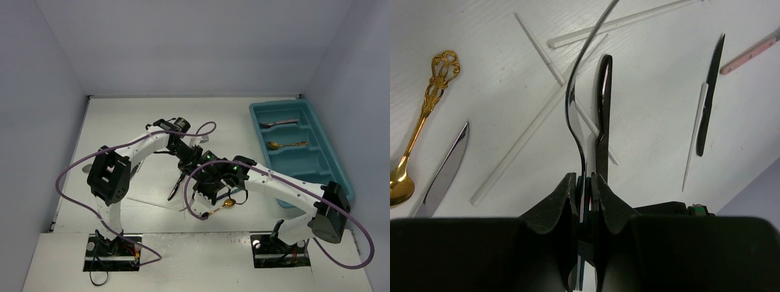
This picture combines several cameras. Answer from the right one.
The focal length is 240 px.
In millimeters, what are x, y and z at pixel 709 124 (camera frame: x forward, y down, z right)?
(430, -36, 228)

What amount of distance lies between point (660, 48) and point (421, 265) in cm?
31.9

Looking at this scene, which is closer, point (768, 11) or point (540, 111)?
point (540, 111)

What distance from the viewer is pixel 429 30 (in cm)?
17.8

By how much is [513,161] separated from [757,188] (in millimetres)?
712

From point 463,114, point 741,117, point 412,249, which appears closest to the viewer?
point 412,249

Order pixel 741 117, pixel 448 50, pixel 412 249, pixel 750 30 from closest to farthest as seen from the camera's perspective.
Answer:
pixel 412 249 → pixel 448 50 → pixel 750 30 → pixel 741 117

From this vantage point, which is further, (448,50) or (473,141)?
(473,141)

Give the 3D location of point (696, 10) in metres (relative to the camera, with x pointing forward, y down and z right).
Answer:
(0.296, -0.168, 0.141)

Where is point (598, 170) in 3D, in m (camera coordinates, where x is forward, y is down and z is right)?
(0.325, 0.035, 0.021)

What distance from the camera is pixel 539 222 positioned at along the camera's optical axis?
0.073m

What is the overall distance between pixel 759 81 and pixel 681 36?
0.255m

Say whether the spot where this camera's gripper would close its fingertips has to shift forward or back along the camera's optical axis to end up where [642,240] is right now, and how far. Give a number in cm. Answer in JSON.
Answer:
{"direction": "back", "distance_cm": 11.6}

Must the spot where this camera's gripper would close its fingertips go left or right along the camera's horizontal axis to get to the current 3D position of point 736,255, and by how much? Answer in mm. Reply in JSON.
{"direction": "right", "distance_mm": 20}

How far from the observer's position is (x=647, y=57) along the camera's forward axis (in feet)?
0.957

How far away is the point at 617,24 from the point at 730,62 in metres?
0.234

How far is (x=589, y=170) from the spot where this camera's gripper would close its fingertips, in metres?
0.181

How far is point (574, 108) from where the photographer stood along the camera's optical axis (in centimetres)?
27.3

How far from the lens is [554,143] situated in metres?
0.282

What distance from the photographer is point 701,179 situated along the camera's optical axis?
1.681 ft

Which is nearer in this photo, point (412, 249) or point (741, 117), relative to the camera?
point (412, 249)

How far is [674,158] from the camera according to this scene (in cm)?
42.3

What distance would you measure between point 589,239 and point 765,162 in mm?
727

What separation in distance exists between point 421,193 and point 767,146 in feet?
2.434

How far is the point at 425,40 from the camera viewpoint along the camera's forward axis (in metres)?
0.180

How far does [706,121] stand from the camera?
16.24 inches

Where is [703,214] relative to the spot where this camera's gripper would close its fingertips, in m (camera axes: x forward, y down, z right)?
(0.017, 0.028, 0.084)
